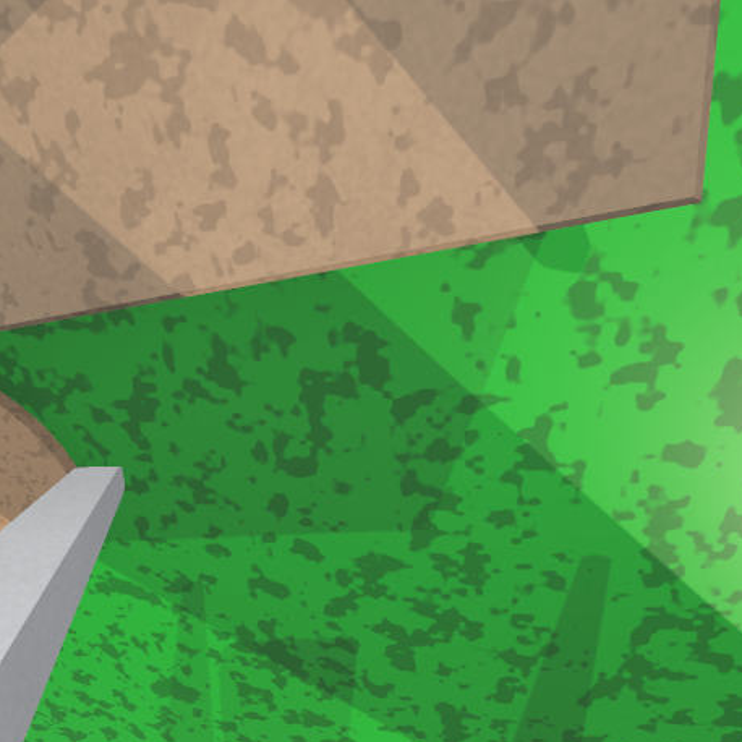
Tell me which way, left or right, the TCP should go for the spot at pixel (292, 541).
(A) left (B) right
(A) left
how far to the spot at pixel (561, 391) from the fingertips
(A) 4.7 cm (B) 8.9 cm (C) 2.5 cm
(A) 4.7 cm
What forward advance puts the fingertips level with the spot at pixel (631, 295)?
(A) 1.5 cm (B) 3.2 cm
(B) 3.2 cm
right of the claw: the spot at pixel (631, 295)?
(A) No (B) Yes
(B) Yes
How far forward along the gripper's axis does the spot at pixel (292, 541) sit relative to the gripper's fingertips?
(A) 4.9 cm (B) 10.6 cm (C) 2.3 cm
(A) 4.9 cm
